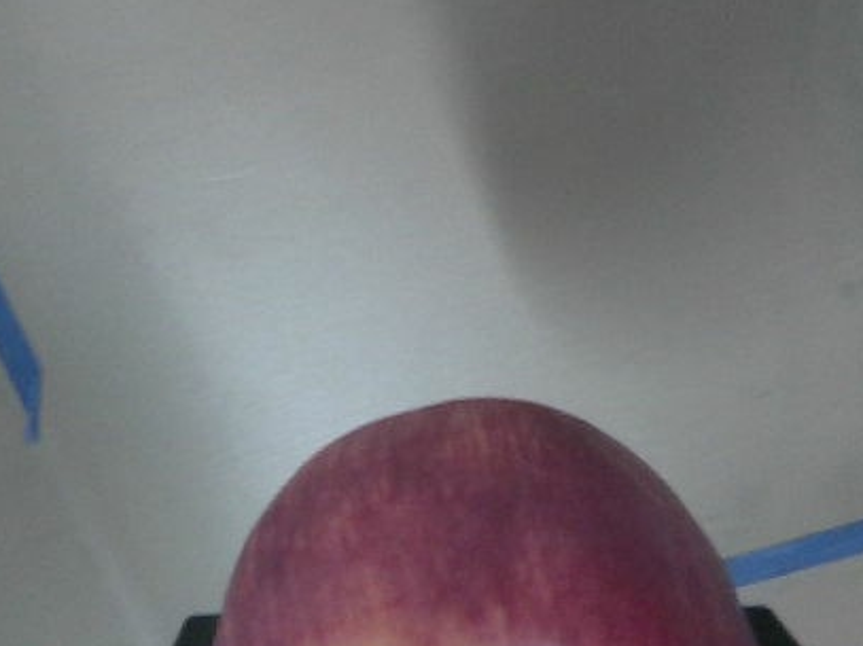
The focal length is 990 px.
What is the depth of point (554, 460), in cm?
12.4
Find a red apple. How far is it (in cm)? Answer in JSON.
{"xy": [478, 608], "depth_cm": 10.4}
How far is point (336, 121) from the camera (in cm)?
23.8
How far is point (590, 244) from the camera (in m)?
0.242
